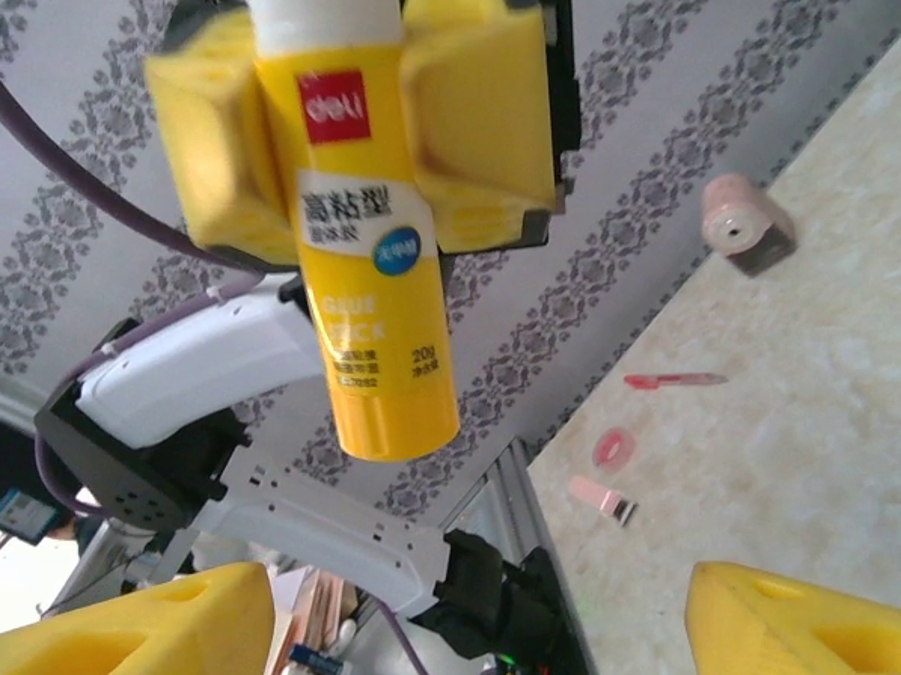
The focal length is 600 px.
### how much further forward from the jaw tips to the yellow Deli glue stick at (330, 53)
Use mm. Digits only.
31

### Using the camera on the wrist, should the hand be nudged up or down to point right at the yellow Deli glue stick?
up

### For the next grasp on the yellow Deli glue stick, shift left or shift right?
left

